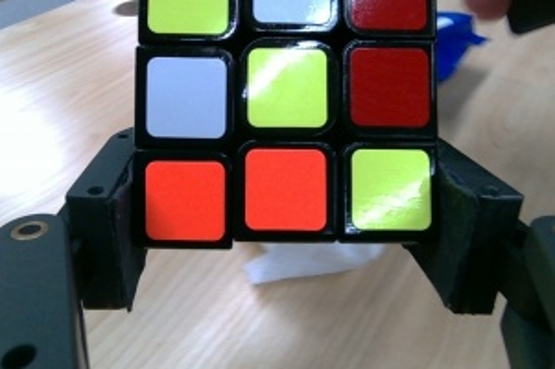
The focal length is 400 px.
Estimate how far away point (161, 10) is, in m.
0.082
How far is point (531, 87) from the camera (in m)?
0.302
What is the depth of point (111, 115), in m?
0.303
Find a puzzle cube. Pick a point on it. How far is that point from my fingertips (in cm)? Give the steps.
Where the fingertips would meet: pixel (265, 154), depth ~ 11.2 cm
Puzzle cube: pixel (286, 82), depth ~ 8.2 cm
Forward = object depth - fingertip depth = 8.2 - 11.2 = -3.0 cm
Right of the fingertips ~ 0.2 cm
Down from the fingertips ~ -1.5 cm
Straight-line distance = sqrt(forward**2 + right**2 + down**2) = sqrt((-3.0)**2 + 0.2**2 + (-1.5)**2) = 3.4 cm
